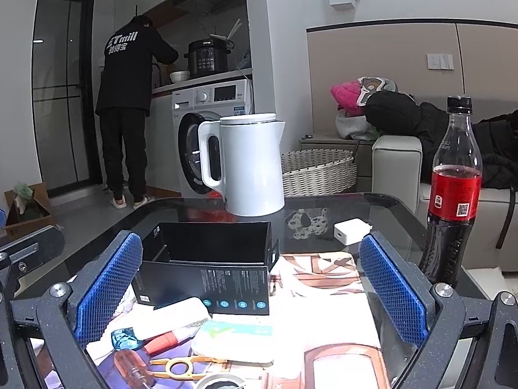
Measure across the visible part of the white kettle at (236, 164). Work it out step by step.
True span ≈ 19.6 cm
Opposite edges: (200, 164), (280, 164)
Span in the image = 280 − 200 = 80 px
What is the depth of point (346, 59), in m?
1.584
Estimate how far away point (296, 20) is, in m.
1.534
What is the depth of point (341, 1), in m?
1.467
